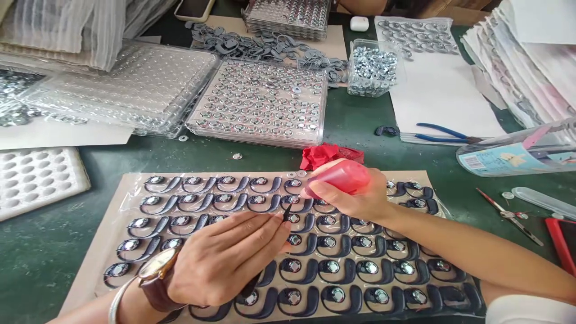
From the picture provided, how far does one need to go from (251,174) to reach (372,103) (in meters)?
0.359

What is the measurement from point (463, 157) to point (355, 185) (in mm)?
330

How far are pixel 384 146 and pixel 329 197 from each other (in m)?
0.240

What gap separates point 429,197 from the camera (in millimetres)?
253

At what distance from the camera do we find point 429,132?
314mm

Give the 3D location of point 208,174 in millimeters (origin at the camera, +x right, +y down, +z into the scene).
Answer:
(-148, 34, 243)

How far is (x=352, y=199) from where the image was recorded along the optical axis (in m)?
0.147

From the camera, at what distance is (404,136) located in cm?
30.8

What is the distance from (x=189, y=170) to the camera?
0.246 meters

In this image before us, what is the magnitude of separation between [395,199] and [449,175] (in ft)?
0.478

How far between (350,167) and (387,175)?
0.189 metres

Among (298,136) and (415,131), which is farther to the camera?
(415,131)

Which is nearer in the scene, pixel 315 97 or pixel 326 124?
pixel 315 97

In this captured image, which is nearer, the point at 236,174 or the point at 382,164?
the point at 236,174

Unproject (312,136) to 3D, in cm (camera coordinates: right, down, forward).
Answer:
(3.0, -5.2, 22.9)

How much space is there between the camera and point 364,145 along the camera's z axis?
29.6 cm

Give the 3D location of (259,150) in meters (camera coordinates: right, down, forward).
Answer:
(-0.066, -0.023, 0.271)

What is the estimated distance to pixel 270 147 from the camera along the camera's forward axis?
274 mm

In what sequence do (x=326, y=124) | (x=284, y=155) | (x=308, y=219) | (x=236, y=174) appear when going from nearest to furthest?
(x=308, y=219) < (x=236, y=174) < (x=284, y=155) < (x=326, y=124)

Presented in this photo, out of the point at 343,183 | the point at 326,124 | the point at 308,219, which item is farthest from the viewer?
the point at 326,124

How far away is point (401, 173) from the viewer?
27.5 cm

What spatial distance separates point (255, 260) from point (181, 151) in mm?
260

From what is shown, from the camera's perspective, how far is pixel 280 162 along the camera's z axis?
267mm
